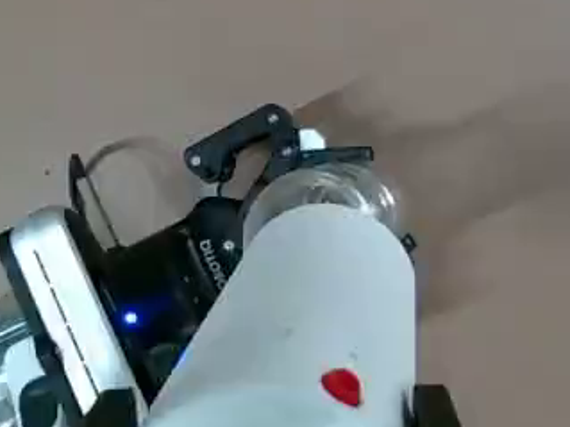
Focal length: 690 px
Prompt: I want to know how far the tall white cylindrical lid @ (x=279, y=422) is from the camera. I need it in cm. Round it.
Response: 13

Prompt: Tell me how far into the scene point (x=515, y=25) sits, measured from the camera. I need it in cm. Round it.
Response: 37

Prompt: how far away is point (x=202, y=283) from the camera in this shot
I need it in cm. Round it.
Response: 36

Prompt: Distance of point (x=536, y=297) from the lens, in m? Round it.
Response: 0.40

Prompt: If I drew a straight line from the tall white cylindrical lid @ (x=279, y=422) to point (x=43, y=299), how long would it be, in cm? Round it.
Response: 21

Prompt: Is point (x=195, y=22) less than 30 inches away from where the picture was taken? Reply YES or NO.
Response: YES

